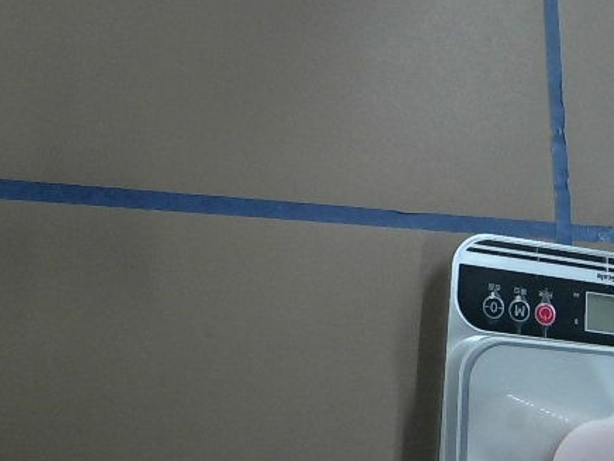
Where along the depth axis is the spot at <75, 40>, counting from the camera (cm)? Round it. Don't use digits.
thirty-five centimetres
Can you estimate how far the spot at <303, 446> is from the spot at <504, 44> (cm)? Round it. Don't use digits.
twenty-six centimetres
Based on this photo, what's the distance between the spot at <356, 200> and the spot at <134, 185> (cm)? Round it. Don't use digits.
twelve centimetres
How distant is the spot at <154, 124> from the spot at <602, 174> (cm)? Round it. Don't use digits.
twenty-six centimetres
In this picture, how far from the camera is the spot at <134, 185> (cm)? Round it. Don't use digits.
thirty-four centimetres
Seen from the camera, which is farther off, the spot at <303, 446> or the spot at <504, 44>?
the spot at <504, 44>
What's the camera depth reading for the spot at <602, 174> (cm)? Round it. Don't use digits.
thirty-nine centimetres
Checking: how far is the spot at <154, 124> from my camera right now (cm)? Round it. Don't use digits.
thirty-five centimetres
